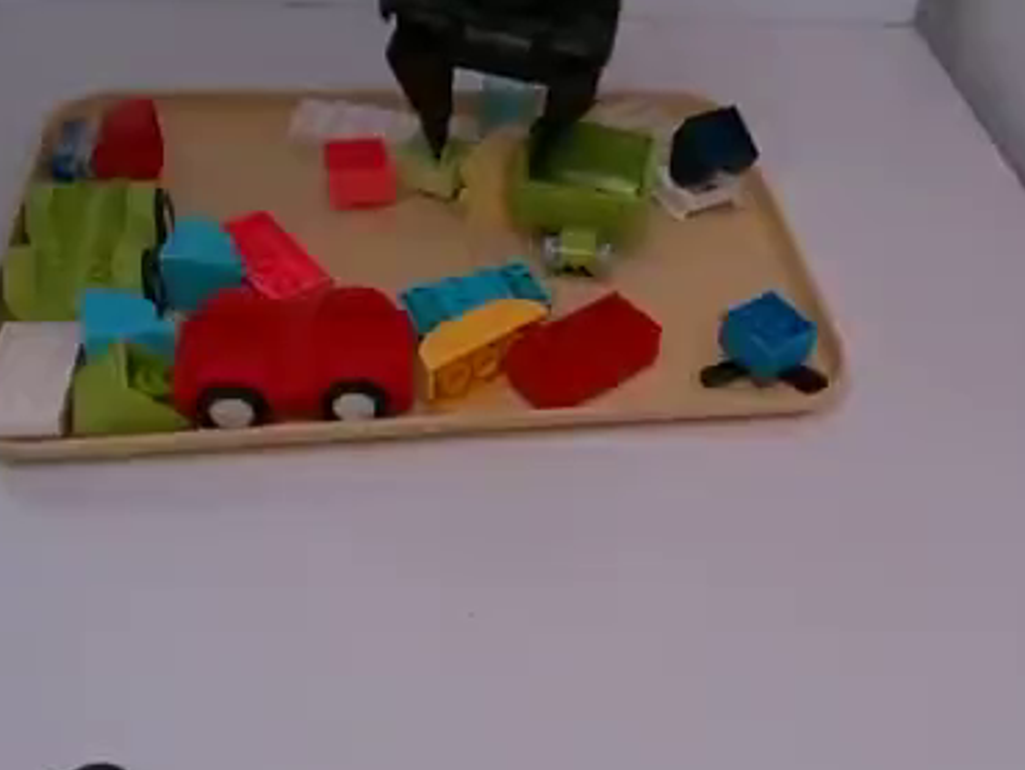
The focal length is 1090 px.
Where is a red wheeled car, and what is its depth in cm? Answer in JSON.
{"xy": [333, 353], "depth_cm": 44.3}
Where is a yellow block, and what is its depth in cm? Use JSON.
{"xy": [461, 353], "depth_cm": 45.1}
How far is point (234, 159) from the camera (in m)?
0.575
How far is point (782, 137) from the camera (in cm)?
66.9
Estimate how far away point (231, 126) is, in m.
0.597
